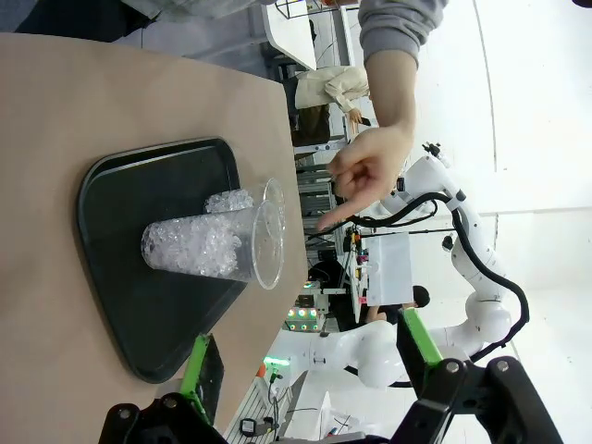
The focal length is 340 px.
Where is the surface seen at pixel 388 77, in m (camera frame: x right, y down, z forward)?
(0.122, -0.199, 0.404)

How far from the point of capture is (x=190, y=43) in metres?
1.875

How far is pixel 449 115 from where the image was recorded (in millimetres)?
3400

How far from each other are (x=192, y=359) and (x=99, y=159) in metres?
0.254

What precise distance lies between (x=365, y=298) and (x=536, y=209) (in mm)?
2536

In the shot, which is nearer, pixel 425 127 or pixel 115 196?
pixel 115 196

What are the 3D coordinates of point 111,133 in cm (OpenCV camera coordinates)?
(-19.9, -10.1, 31.4)

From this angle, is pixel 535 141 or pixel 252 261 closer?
pixel 252 261

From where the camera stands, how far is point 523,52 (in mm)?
2870

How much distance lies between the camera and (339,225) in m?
2.451

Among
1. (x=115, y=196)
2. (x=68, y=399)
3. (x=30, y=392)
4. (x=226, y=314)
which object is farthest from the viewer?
(x=226, y=314)

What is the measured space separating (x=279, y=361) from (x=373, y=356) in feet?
0.881

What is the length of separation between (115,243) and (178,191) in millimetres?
135

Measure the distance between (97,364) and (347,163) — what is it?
0.347m

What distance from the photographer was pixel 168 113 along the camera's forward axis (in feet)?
1.352

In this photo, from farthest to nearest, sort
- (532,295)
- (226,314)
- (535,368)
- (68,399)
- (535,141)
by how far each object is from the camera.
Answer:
(532,295), (535,141), (535,368), (226,314), (68,399)

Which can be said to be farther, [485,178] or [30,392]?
[485,178]

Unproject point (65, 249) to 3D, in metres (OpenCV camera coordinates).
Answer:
(-0.210, 0.020, 0.254)

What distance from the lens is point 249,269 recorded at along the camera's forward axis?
31.1 cm

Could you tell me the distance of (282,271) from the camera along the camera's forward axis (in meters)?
0.824

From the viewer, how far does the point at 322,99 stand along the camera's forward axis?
233.8cm

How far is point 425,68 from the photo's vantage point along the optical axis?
330.1 centimetres

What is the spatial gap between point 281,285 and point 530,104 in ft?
12.717
